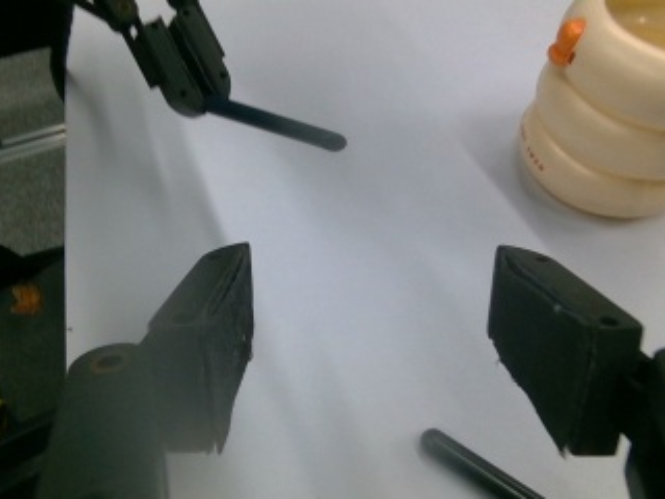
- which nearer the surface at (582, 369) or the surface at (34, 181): the surface at (582, 369)
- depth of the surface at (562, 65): 218 mm
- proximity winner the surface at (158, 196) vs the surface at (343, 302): the surface at (343, 302)
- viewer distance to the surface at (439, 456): 192 mm
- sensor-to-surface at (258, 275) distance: 249 mm
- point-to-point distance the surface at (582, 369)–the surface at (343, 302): 170 mm
